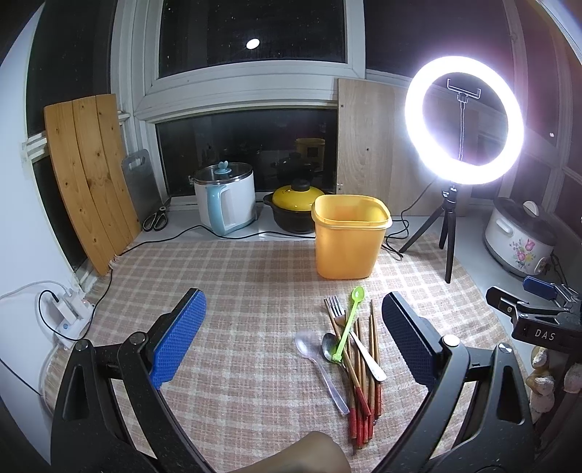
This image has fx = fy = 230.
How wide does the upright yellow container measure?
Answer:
5.0 in
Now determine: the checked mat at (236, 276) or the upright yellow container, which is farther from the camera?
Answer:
the checked mat
